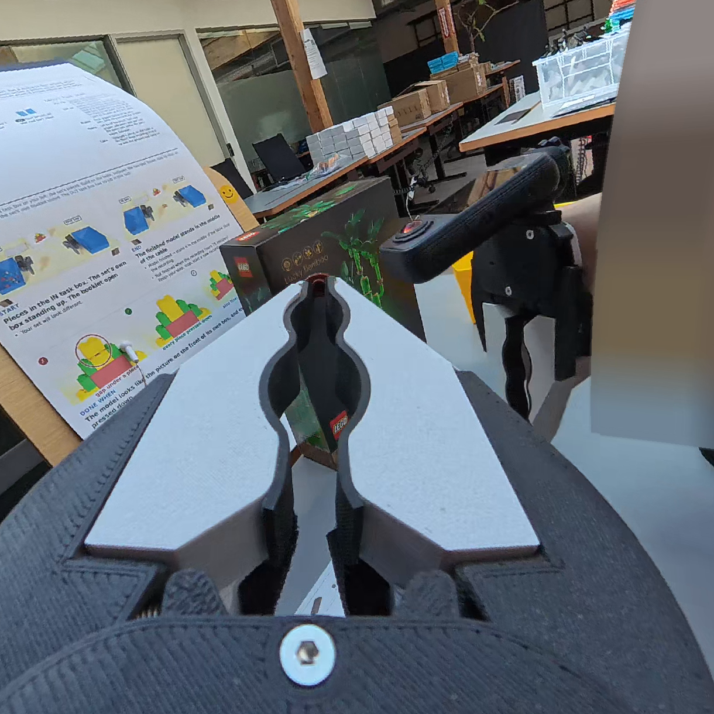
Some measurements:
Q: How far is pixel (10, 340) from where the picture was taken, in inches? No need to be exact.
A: Around 14 inches
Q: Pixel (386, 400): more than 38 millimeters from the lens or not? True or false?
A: True
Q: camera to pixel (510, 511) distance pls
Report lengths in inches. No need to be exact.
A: Around 3 inches
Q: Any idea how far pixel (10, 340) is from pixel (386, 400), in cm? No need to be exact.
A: Around 39 centimeters
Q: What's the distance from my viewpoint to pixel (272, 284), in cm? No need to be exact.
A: Around 41 centimeters
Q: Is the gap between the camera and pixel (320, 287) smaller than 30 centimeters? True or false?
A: True
